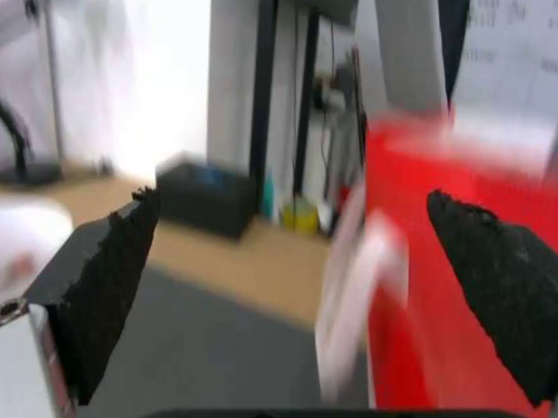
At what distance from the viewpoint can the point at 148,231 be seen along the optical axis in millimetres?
112

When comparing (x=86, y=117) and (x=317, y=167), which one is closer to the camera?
(x=86, y=117)

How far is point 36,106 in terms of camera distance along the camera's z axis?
36.56 inches

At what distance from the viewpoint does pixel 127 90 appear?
0.840 metres

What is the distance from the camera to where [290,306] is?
55.4cm

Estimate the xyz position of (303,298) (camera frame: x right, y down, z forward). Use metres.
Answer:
(0.044, 0.119, 0.576)

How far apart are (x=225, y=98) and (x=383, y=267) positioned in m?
0.739

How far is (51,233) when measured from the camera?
0.503 metres

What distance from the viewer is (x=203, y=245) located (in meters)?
0.660

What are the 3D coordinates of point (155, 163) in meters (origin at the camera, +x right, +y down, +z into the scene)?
(-0.336, -0.092, 0.871)

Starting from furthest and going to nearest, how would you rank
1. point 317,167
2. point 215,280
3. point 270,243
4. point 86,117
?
point 317,167
point 86,117
point 270,243
point 215,280

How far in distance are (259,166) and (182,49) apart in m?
0.285

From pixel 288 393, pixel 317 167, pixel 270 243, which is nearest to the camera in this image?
pixel 288 393

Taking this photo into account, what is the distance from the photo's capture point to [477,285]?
0.100 m

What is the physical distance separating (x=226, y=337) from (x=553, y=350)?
0.438 m

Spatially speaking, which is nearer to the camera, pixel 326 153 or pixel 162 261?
pixel 162 261

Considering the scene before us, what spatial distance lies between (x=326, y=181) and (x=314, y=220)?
943mm

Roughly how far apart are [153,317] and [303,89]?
100.1 centimetres

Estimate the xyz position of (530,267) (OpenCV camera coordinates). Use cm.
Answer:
(6.3, 1.1, 8.3)

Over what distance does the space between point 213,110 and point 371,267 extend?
2.286 feet

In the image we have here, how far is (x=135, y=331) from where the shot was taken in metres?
0.459

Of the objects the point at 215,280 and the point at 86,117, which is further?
the point at 86,117

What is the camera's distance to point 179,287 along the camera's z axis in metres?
0.546
